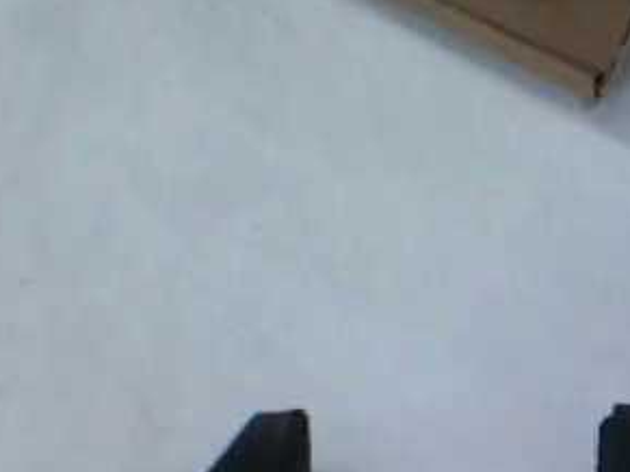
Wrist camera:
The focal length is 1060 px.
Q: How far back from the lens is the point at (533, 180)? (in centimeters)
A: Looks like 26.2 centimeters.
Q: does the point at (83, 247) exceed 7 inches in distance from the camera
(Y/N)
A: Y
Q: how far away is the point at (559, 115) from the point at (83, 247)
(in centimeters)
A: I'd say 13.2 centimeters.
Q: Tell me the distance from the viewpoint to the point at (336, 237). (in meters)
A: The point at (336, 237) sits about 0.278 meters away.
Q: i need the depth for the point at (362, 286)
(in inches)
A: It's 10.9 inches away.
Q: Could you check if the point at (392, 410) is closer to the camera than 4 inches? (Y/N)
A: N
